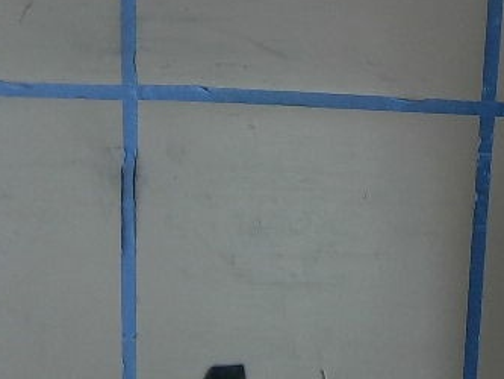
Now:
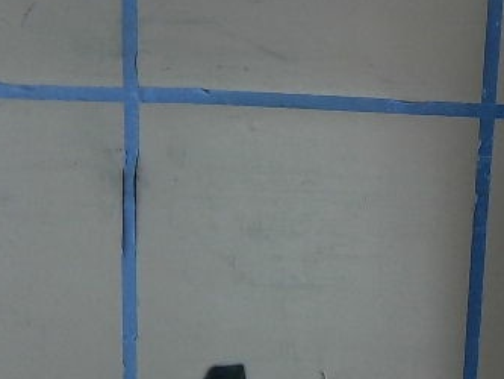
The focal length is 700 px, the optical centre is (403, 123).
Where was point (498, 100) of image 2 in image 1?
[498, 98]
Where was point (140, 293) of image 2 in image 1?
[139, 291]
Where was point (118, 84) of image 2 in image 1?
[117, 82]
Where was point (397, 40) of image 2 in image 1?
[397, 37]
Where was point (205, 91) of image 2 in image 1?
[204, 89]
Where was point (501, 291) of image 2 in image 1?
[502, 290]
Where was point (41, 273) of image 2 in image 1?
[40, 272]
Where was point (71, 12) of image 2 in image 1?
[70, 10]
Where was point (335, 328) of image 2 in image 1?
[335, 326]
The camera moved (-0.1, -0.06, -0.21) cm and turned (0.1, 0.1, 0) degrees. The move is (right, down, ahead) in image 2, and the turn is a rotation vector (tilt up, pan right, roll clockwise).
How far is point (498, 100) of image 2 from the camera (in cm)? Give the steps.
In image 1: (498, 98)
Lens distortion: small
Without the rotation = (498, 98) rotated by (-0.1, -0.1, 0) degrees = (497, 99)
Disparity in x = 497 - 498 = -1 px, too small to triangulate
Depth by eye ~ 46.7 cm
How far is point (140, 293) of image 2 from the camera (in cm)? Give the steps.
In image 1: (139, 291)
Lens distortion: small
Without the rotation = (139, 291) rotated by (-0.1, -0.1, 0) degrees = (137, 292)
Disparity in x = 137 - 140 = -3 px, too small to triangulate
Depth by eye ~ 49.0 cm
